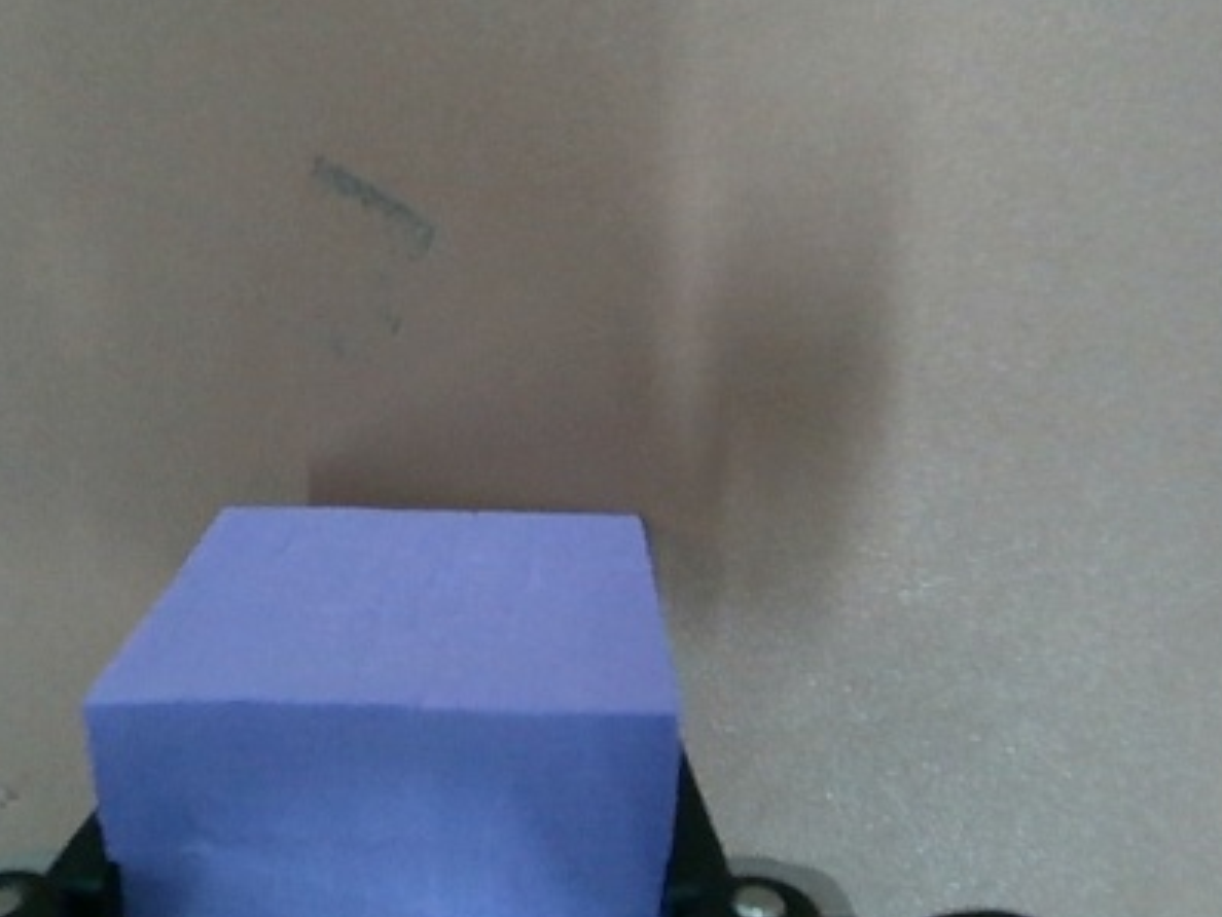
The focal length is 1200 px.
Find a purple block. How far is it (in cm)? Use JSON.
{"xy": [387, 727], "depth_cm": 11.4}
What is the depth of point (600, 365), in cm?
16.8
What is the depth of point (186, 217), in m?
0.174
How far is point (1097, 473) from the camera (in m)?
0.159
